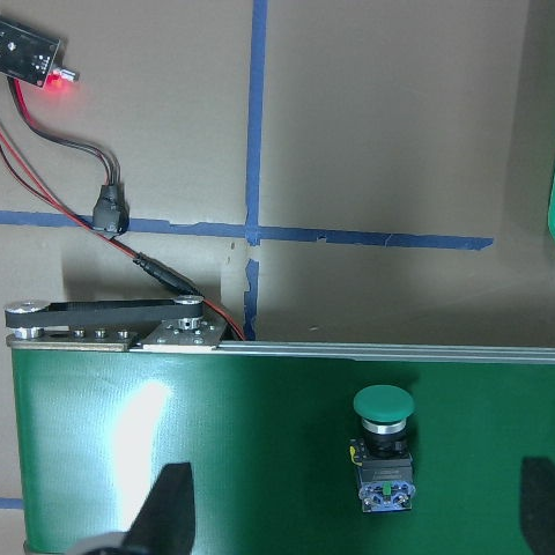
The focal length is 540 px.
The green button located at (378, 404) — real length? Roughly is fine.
About 0.04 m
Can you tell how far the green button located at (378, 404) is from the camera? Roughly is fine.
About 0.34 m
